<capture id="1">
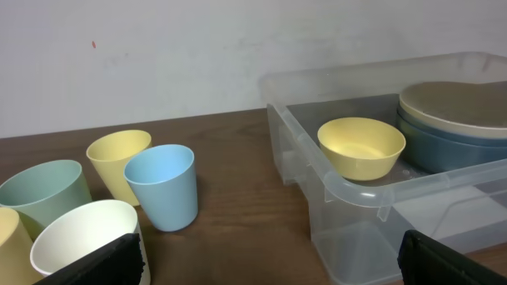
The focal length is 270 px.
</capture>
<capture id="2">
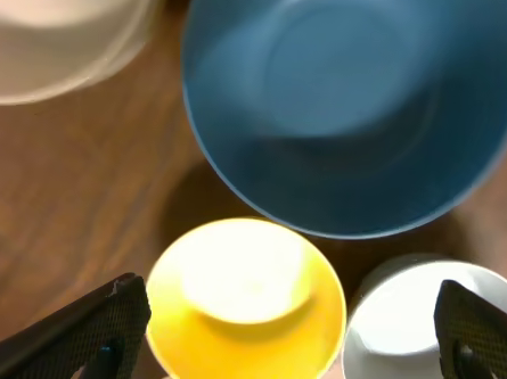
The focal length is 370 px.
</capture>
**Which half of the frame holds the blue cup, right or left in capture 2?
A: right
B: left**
A

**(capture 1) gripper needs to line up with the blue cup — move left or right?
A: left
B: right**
A

